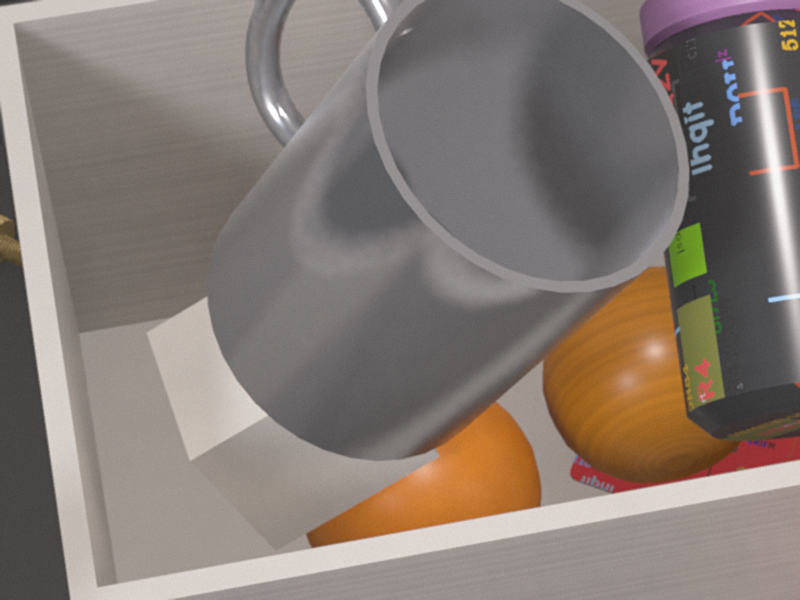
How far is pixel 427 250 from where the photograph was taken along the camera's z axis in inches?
23.30

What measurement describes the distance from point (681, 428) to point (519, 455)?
0.05 metres

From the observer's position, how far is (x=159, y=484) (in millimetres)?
825

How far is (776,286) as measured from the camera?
0.65 m

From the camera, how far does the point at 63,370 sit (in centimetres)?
65.3

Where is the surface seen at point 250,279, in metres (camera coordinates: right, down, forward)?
(-0.040, -0.005, 0.656)

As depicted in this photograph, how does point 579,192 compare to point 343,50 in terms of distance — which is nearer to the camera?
point 579,192

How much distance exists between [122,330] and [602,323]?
7.04 inches

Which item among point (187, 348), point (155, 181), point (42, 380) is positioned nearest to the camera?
point (42, 380)

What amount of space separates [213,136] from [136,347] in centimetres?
10.5

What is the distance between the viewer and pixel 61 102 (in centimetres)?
75.2

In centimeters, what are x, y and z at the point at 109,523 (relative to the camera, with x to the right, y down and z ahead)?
(-9.6, 7.4, 81.7)

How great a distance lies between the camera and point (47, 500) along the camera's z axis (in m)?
0.82

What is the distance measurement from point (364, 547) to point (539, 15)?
145mm

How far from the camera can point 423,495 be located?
2.430ft

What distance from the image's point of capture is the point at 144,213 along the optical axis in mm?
808

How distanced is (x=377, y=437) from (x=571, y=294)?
0.09 meters

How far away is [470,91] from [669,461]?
168mm

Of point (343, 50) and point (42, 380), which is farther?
point (343, 50)

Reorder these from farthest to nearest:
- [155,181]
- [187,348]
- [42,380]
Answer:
[155,181]
[187,348]
[42,380]

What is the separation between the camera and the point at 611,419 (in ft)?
2.54

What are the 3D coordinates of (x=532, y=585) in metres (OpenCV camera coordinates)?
(0.035, 0.075, 0.650)
